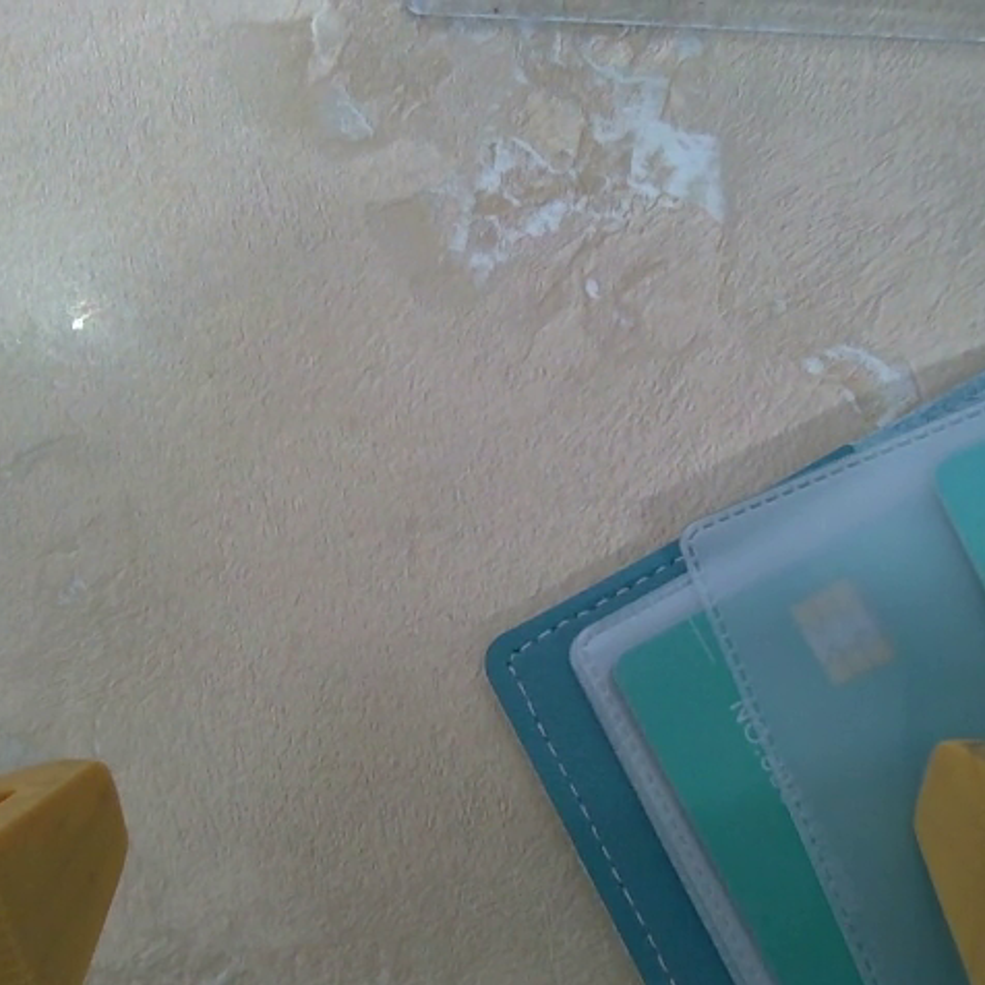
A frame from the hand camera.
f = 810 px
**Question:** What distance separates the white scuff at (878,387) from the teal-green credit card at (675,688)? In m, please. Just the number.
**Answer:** 0.05

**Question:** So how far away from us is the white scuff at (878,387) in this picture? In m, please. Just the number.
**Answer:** 0.11

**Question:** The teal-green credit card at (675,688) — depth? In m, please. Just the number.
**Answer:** 0.10

